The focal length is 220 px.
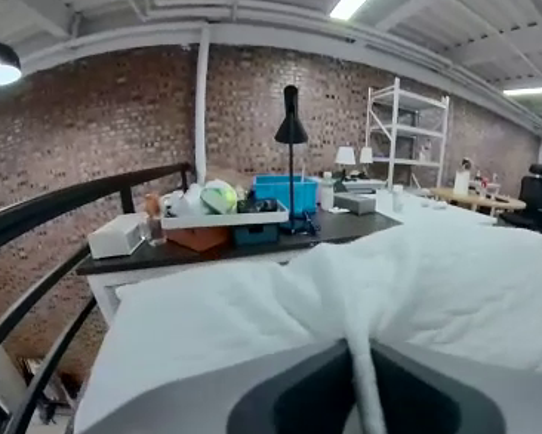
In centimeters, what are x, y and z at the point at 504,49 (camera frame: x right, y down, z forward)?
(272.8, -234.9, 146.8)

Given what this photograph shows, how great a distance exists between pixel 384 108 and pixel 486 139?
9.019 ft

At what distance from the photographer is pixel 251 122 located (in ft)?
8.854

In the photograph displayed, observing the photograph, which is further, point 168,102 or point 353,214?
point 168,102

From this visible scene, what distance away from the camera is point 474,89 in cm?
267.9

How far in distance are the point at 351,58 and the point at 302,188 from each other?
2655 millimetres

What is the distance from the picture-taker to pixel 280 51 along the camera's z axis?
99.05 inches

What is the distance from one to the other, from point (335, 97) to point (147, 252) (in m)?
2.852

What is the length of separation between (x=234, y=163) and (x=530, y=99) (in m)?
6.026

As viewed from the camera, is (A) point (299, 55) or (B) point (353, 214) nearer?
(B) point (353, 214)

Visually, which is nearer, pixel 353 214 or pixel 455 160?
pixel 353 214

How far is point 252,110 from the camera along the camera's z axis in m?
2.666

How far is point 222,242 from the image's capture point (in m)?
0.757

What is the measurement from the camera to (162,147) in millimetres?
2658

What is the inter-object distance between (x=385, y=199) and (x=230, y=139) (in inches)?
84.23

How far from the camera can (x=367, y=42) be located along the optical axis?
2301mm

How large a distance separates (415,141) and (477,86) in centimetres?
162.9

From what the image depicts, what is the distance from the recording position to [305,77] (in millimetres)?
2620

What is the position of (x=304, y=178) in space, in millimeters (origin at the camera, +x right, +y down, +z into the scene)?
(186, -226, 1298)

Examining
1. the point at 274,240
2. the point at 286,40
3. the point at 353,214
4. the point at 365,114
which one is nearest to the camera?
the point at 274,240

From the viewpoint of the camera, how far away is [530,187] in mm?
1657

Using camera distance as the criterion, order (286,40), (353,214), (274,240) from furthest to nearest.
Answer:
(286,40), (353,214), (274,240)

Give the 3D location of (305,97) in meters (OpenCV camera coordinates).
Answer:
(0.363, -1.526, 2.682)
